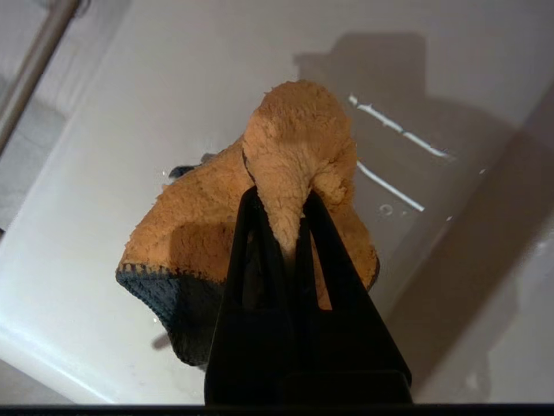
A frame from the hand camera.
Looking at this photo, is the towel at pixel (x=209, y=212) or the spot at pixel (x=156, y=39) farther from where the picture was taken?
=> the spot at pixel (x=156, y=39)
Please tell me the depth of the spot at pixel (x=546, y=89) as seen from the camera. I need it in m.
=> approx. 0.209 m
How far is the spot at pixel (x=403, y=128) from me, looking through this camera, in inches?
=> approx. 8.4 in
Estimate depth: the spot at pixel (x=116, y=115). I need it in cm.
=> approx. 20.0 cm
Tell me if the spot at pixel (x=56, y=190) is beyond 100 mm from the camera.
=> yes
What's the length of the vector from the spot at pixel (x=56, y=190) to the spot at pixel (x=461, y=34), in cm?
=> approx. 23.9 cm
